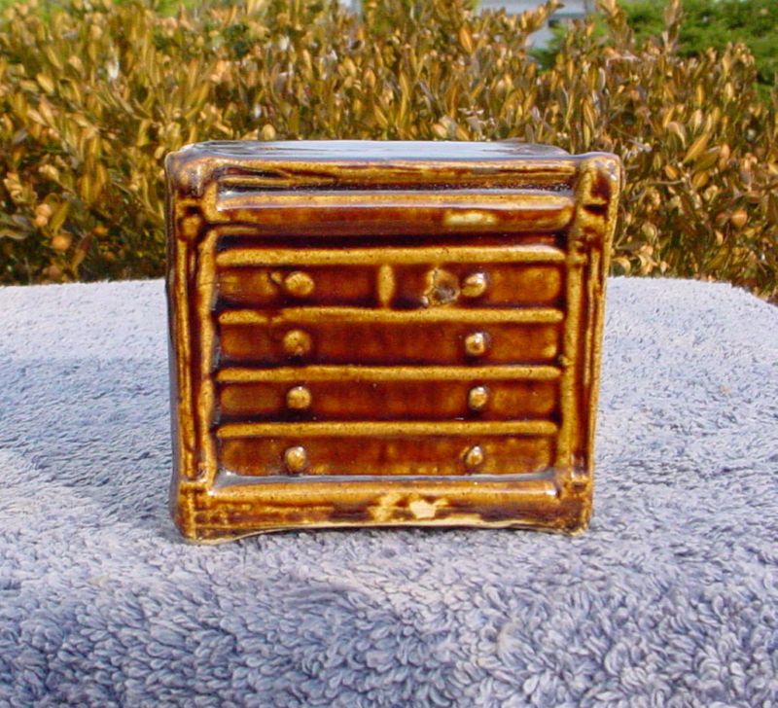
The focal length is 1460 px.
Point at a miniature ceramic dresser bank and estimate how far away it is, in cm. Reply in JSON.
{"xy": [384, 336], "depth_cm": 30.5}
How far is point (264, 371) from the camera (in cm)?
30.5
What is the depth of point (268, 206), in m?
0.292
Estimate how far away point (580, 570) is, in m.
0.292
